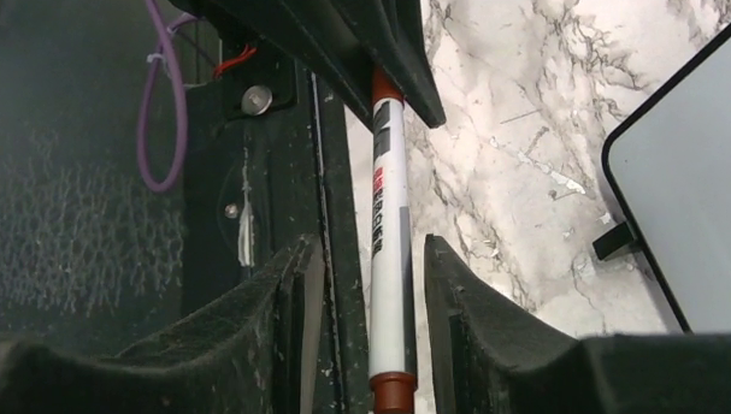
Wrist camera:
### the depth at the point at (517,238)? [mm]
358 mm.

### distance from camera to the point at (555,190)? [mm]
359 mm.

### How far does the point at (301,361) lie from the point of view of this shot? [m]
0.118 m.

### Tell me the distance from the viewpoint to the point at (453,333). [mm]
86 mm.

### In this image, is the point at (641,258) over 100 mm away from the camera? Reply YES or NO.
YES.

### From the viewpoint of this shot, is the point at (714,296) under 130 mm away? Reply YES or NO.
NO.

